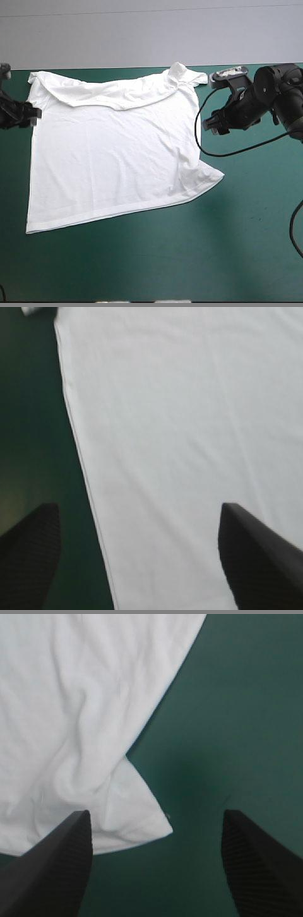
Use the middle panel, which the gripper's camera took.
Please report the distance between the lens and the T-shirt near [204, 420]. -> Looks like 0.335 m.
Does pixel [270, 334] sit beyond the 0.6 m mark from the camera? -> no
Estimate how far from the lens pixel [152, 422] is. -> I'd say 0.330 m.
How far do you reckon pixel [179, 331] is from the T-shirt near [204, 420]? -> About 0.104 m apart.
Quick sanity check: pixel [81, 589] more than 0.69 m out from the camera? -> no
